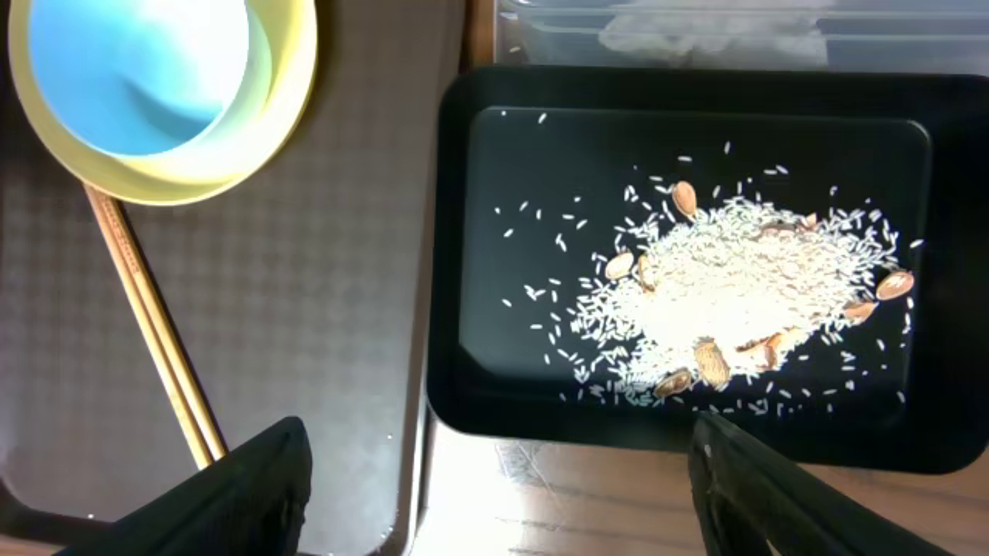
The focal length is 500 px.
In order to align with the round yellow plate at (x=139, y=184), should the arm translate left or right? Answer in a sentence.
Measured against the claw, the round yellow plate at (x=139, y=184) lies left.
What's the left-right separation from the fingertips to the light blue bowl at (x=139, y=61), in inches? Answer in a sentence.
In the left-right direction, the light blue bowl at (x=139, y=61) is displaced from the claw by 8.3in to the left.
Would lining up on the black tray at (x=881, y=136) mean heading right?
Yes.
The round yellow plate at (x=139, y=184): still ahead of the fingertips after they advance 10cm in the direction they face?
Yes.
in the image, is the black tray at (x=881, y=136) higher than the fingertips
Yes.
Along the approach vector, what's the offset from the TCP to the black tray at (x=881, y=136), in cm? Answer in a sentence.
The remaining forward travel before the fingers are even with the black tray at (x=881, y=136) is 20.3cm.
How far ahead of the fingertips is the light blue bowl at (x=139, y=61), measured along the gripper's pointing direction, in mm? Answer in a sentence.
The along-axis distance from the fingertips to the light blue bowl at (x=139, y=61) works out to 249mm.
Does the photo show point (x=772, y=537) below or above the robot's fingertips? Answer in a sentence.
In the photo, point (x=772, y=537) is below the robot's fingertips.
